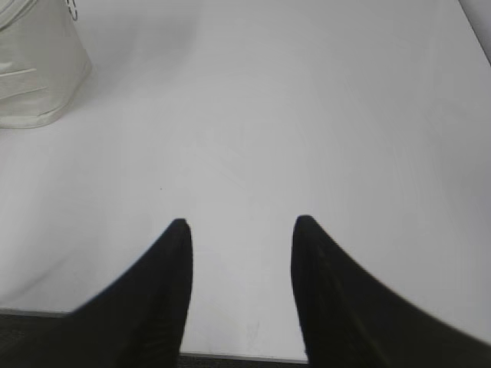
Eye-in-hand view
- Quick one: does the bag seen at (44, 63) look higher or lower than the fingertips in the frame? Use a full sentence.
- The bag seen at (44, 63) is higher in the frame.
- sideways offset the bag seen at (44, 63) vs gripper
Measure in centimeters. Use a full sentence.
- Compared with the fingertips, the bag seen at (44, 63) sits off to the side by 18.0 centimeters to the left.
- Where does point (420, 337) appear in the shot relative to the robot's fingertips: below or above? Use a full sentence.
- In the shot, point (420, 337) is below the robot's fingertips.
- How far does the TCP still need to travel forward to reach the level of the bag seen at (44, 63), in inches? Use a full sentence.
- For the fingertips to be even with the bag seen at (44, 63), the arm must advance 10.6 inches.
